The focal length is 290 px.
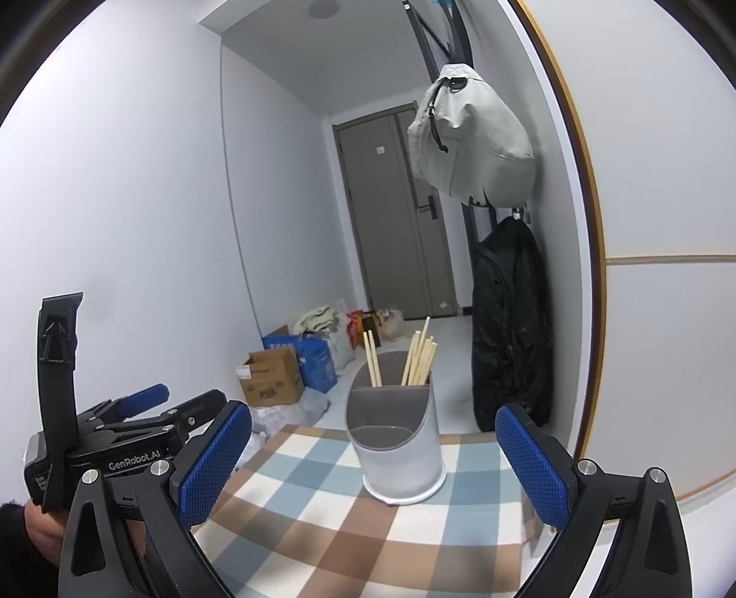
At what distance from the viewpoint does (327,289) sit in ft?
7.54

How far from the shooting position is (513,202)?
1.486 ft

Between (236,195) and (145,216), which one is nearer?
(145,216)

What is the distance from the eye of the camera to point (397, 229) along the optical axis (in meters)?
2.60

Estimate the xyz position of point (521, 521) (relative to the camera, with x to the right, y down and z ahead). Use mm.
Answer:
(171, 245, 221)

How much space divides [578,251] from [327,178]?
2527 millimetres

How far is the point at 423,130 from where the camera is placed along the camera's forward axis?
1.317 feet

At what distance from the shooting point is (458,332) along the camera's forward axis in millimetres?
2111

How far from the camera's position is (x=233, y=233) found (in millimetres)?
1408

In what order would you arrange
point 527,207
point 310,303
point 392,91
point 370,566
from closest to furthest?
point 370,566 < point 527,207 < point 310,303 < point 392,91

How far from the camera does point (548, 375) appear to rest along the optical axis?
0.47m

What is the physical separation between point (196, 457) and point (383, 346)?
2.09m

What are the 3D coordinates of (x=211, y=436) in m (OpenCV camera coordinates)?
(-0.053, 0.045, 0.080)

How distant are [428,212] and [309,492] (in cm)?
243.0

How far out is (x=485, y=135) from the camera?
0.37 m

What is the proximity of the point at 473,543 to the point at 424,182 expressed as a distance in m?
2.57

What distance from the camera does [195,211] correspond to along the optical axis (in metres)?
1.17

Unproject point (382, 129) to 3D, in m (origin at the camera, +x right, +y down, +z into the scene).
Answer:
(0.122, -1.582, 2.402)

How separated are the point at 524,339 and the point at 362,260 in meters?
2.39

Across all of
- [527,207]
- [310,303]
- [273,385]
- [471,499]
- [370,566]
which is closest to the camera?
[370,566]

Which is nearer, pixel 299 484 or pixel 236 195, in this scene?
pixel 299 484

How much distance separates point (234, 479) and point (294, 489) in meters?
0.12

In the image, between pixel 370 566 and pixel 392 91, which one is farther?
pixel 392 91
